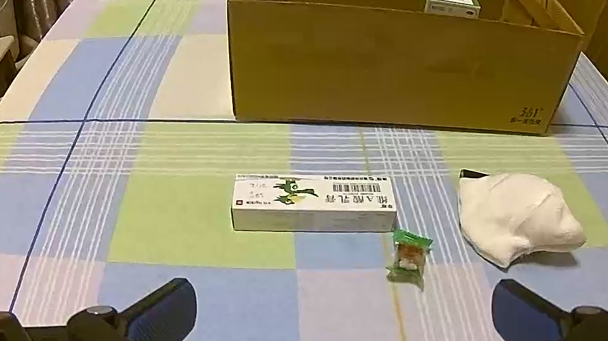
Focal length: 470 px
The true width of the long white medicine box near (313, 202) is 45 millimetres.
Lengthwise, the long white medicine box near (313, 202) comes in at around 125 millimetres.
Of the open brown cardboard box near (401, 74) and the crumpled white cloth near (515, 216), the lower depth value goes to the crumpled white cloth.
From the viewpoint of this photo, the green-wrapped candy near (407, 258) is 337 millimetres away.
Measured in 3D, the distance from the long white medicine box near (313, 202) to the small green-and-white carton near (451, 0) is 245 millimetres.
